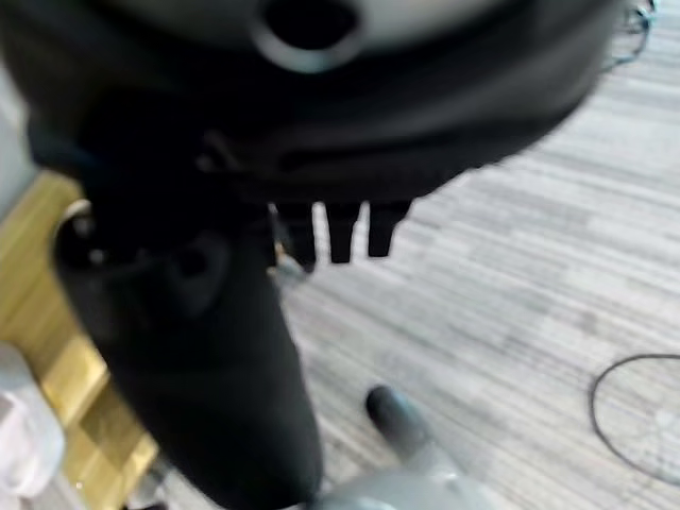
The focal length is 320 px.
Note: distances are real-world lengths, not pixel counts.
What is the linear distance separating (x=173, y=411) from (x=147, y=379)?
11mm

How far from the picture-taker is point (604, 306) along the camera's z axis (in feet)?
1.652

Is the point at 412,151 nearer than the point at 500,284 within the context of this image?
Yes

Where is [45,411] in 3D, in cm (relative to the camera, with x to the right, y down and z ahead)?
(-33.8, 16.8, 36.3)

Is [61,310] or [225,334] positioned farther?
[61,310]

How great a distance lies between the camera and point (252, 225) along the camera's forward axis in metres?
0.076

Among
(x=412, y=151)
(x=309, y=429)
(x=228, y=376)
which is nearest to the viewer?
(x=412, y=151)

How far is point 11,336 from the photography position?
0.437 metres

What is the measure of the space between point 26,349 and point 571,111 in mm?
602

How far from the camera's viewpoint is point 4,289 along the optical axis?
1.473 feet

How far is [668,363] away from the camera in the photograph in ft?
1.493

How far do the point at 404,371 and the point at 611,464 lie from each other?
299 millimetres

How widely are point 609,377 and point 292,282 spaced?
0.545 meters

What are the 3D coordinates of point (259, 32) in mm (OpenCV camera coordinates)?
(-10, -30, 41)

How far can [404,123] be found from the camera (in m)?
0.051

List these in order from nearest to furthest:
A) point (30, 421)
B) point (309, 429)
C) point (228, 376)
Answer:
point (228, 376) → point (309, 429) → point (30, 421)

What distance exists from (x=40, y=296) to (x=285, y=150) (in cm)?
58.2

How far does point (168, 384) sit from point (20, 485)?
45.7cm

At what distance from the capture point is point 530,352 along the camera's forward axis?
1.657 ft

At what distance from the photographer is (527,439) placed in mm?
464

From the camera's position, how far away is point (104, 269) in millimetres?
62

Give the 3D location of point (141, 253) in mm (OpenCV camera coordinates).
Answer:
(-39, -2, 63)

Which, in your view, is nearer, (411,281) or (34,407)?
(34,407)
